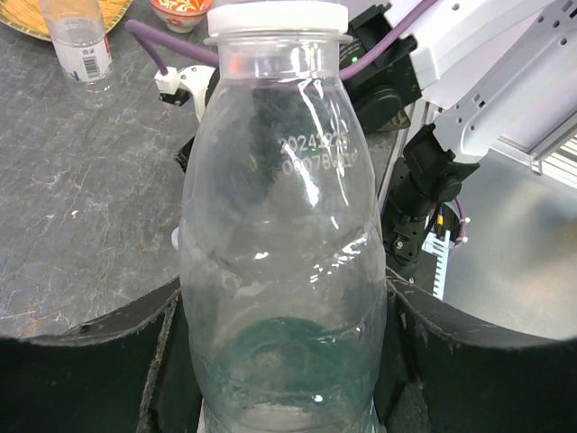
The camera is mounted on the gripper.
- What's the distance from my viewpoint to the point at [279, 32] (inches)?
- I'd say 2.8in.
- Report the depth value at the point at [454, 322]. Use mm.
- The camera is 80mm from the point at [454, 322].
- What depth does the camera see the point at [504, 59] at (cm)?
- That's 36.4cm.
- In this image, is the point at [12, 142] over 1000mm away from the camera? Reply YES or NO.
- NO
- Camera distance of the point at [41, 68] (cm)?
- Estimated at 53.6cm.
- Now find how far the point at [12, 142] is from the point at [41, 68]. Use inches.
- The distance is about 6.1in.
